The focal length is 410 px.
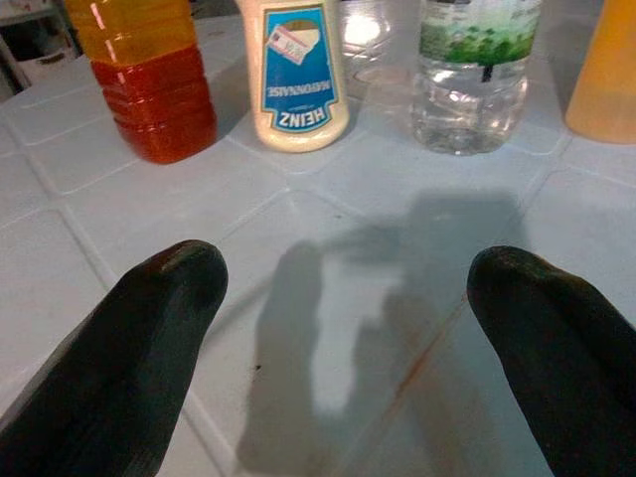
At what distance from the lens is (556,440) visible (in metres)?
0.071

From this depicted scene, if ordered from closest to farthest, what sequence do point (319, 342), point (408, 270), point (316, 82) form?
point (319, 342), point (408, 270), point (316, 82)

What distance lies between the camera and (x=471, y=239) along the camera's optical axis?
0.178 metres

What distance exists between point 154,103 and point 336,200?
11.9cm

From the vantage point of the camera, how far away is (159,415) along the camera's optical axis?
0.070 metres

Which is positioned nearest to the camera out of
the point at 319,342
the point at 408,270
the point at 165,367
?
the point at 165,367

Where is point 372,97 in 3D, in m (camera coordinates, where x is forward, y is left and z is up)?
(0.308, -0.038, 0.107)

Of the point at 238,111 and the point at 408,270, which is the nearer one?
the point at 408,270

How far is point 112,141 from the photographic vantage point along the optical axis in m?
0.295

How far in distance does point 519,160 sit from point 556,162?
1.9cm

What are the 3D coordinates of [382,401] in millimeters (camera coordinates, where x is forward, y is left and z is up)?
(125, -19, -51)

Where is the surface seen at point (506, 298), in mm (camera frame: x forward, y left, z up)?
(84, -38, -13)

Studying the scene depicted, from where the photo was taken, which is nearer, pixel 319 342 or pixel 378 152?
pixel 319 342

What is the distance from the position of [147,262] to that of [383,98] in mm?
261

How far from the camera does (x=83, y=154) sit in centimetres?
28.2

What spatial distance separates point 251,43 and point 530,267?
18.5 centimetres

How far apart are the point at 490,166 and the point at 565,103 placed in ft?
0.334

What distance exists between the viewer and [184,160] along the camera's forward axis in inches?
10.21

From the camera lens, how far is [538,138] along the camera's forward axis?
0.790 ft

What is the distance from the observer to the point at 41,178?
0.856ft

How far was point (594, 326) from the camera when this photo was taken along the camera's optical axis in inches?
2.53

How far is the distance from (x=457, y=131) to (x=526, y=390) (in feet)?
0.565

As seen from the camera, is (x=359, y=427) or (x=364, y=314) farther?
(x=364, y=314)
